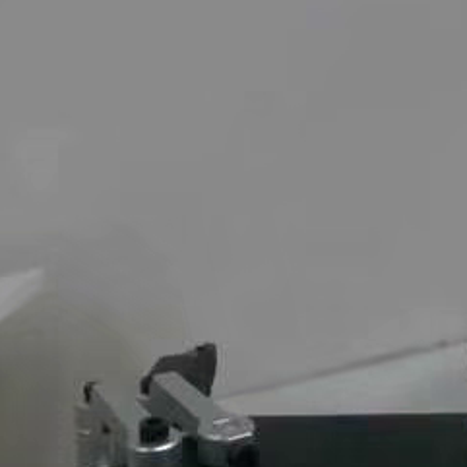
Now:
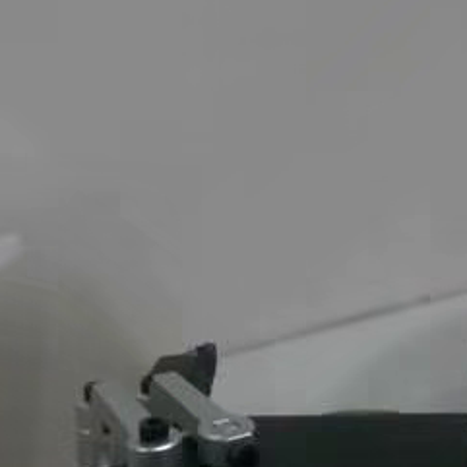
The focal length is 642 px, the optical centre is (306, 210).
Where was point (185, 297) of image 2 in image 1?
[203, 334]
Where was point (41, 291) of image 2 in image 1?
[62, 323]
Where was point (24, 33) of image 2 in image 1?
[58, 72]
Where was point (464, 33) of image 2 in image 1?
out of view
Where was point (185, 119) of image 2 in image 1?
[210, 158]
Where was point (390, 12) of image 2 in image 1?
[414, 60]
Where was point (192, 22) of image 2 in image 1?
[221, 65]
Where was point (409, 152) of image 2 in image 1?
[430, 196]
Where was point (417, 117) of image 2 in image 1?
[438, 162]
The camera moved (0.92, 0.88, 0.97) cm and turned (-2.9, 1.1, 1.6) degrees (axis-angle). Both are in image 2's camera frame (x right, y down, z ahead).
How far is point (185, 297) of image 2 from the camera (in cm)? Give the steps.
Same point in image 1: (203, 334)
Lens distortion: small
Corrected for the turn = (203, 334) rotated by (2.9, -1.1, -1.6) degrees = (194, 304)
Disparity in x = 194 - 185 = 9 px, too small to triangulate
Depth ≈ 71.4 cm
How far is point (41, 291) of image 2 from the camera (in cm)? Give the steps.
Same point in image 1: (62, 323)
Lens distortion: small
Corrected for the turn = (62, 323) rotated by (2.9, -1.1, -1.6) degrees = (53, 297)
Disparity in x = 53 - 41 = 12 px
Pixels from centre = 53 - 306 = -253 px
Depth = (focal length × move right - pixels from centre × move ahead) / disparity = (642 × 0.92 - (-253) × 0.97) / 12 = (590.64 - (-245.41)) / 12 = 836.05 / 12 = 69.7 cm
